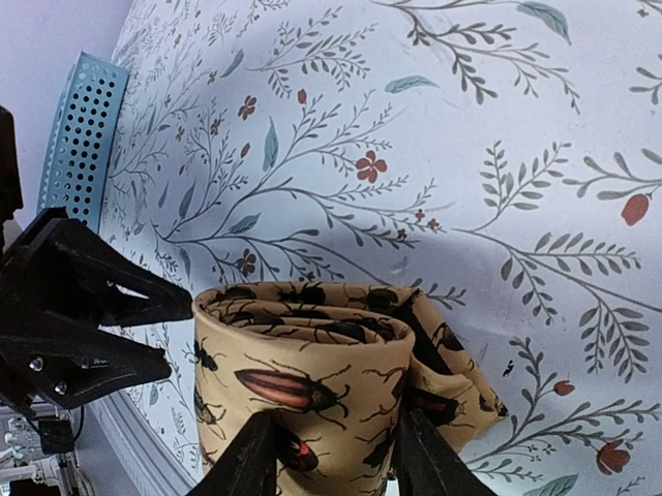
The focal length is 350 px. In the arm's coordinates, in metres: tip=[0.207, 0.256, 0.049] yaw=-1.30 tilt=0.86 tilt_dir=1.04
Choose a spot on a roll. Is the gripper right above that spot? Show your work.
Roll: pixel (311, 362)
Where the gripper would land: (337, 426)
Offset right in the image ~ 0.004 m
Offset up in the image ~ 0.023 m
Image right, in the arm's axes = (cos(yaw), sin(yaw)) = (cos(-1.30), sin(-1.30)) = (0.267, -0.964)
Image up, in the arm's axes = (-sin(yaw), cos(yaw)) = (0.964, 0.267)
Move = offset right * image right + offset up * image up = 0.004 * (0.267, -0.964) + 0.023 * (0.964, 0.267) = (0.023, 0.002) m
New position = tip + move = (0.207, 0.256) + (0.023, 0.002) = (0.230, 0.258) m
Length of the move = sqrt(0.023**2 + 0.002**2) = 0.023 m
Lined up (within 0.02 m)? 0.023 >= 0.02, so no
